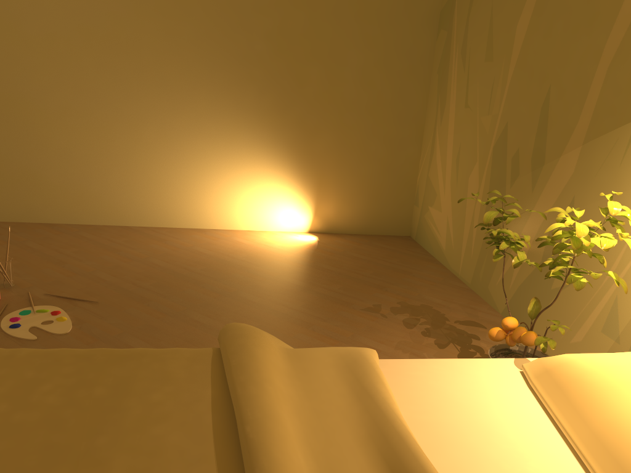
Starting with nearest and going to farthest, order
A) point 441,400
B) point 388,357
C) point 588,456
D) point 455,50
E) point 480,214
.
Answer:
1. point 588,456
2. point 441,400
3. point 388,357
4. point 480,214
5. point 455,50

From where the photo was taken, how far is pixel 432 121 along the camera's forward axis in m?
4.28

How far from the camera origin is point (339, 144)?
437 centimetres

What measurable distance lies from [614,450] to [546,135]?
75.2 inches

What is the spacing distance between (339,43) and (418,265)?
70.1 inches

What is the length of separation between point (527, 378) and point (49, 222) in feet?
12.2

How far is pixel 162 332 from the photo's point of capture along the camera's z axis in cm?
261

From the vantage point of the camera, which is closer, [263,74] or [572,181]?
[572,181]

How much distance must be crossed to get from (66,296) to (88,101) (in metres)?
1.73

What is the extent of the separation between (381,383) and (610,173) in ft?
5.07

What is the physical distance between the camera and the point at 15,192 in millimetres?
4068

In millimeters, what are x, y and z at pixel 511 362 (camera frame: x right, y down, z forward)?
(636, 410, 1778)

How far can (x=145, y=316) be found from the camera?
276cm

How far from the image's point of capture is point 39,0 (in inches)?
147

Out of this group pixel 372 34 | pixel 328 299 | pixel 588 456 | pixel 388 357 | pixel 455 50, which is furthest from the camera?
pixel 372 34

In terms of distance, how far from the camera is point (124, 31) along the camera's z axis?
3882mm

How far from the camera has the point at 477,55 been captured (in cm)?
357

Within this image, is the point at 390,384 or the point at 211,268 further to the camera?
the point at 211,268

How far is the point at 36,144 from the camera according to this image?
13.1 ft

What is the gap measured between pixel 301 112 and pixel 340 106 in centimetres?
32

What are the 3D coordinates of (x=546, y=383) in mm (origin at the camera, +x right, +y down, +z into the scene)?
(660, 419, 1559)

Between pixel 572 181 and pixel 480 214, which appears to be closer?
pixel 572 181

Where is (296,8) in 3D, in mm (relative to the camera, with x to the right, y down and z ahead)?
(-143, -1679, 4029)
